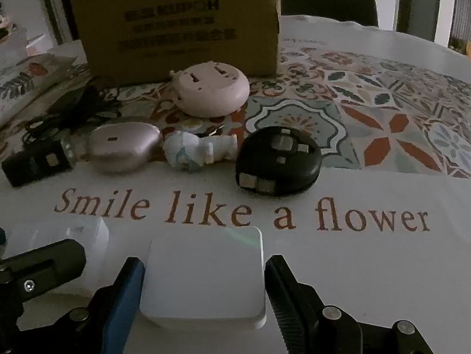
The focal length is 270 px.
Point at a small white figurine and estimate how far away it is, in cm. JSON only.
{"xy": [199, 151], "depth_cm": 17.3}
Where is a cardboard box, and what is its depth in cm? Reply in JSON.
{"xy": [178, 21], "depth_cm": 23.4}
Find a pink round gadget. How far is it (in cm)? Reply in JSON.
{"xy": [212, 88], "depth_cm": 20.8}
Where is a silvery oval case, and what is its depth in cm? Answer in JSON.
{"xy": [122, 146], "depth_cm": 17.9}
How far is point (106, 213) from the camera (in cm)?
17.2
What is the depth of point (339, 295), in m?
0.117
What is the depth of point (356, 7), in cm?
58.3
